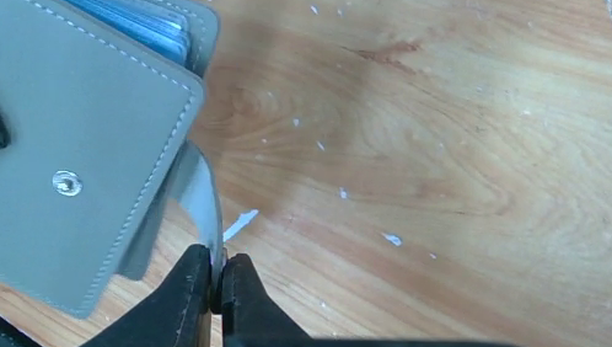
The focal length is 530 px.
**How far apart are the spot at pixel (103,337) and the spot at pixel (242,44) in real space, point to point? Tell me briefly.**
Just about 17 centimeters.

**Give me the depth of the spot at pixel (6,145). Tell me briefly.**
Depth: 15 centimeters.

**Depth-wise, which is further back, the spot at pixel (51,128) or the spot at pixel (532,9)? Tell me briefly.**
That would be the spot at pixel (532,9).

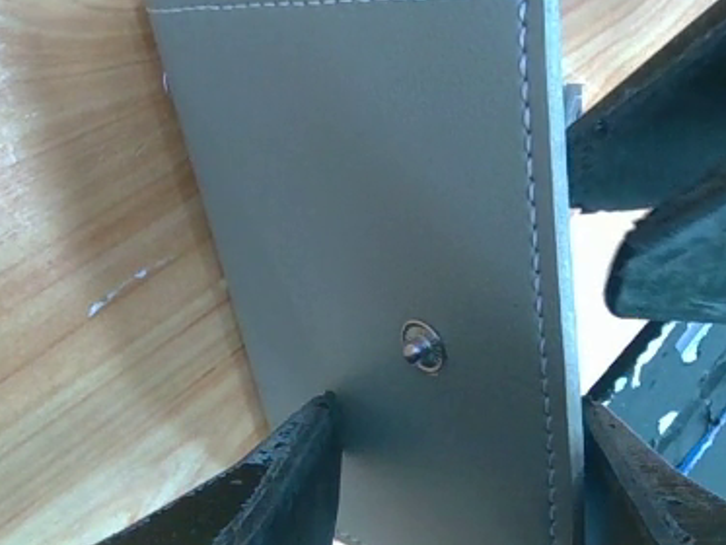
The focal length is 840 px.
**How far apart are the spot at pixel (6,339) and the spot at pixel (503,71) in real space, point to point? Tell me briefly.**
Just about 9 centimeters.

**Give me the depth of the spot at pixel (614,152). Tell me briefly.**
Depth: 14 centimeters.

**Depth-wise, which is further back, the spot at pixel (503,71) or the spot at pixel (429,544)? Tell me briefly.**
That would be the spot at pixel (429,544).

